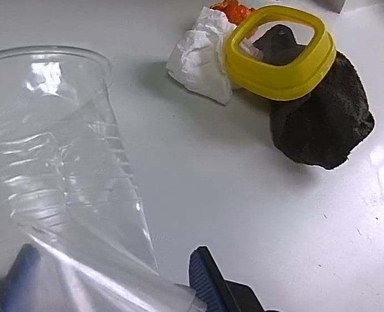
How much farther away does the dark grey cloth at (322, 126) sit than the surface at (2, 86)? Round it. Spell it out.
Seven centimetres.

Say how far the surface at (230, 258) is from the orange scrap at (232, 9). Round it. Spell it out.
Nineteen centimetres.

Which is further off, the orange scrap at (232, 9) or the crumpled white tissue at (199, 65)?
The orange scrap.

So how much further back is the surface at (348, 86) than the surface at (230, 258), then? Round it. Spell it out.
Three centimetres.

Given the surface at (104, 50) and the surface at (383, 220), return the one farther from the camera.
The surface at (104, 50).

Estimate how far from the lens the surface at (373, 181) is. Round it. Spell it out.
Twenty-three centimetres.

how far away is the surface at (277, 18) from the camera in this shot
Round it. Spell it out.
Twenty-two centimetres.

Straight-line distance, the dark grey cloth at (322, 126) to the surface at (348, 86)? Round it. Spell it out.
Three centimetres.

